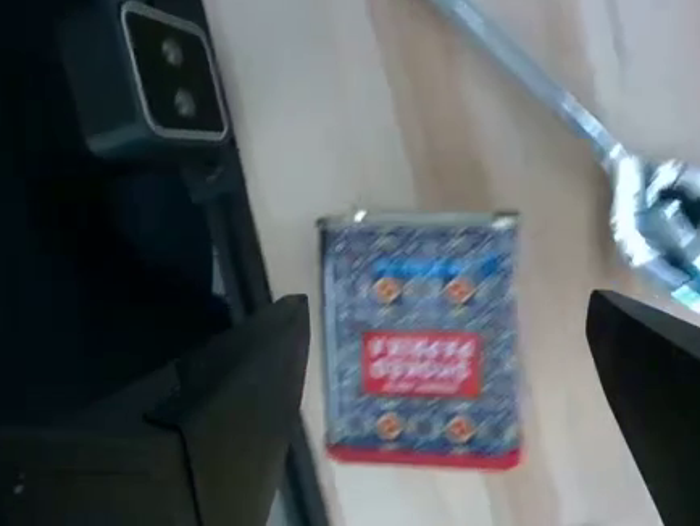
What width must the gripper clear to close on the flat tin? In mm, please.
61 millimetres
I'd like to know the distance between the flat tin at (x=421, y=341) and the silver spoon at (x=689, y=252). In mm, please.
94 millimetres
